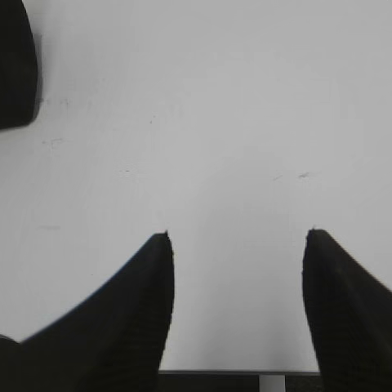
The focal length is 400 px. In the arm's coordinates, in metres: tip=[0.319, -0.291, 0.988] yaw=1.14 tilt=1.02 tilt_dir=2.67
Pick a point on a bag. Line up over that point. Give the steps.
Bag: at (6, 68)
Spot straight below the gripper: (217, 378)
Error right in the picture ≈ -0.203 m
Error up in the picture ≈ 0.255 m
Picture right, in the arm's axes = (cos(yaw), sin(yaw)) = (cos(1.14), sin(1.14)) = (0.418, 0.909)
Picture up, in the arm's axes = (-sin(yaw), cos(yaw)) = (-0.909, 0.418)
Move = error right * picture right + error up * picture up = -0.203 * (0.418, 0.909) + 0.255 * (-0.909, 0.418) = (-0.317, -0.078) m
Goal = tip + move = (0.319, -0.291) + (-0.317, -0.078) = (0.002, -0.369) m
Length of the move = sqrt((-0.317)^2 + (-0.078)^2) = 0.326 m
Lined up before moving (within 0.02 m)? 0.326 >= 0.02, so no
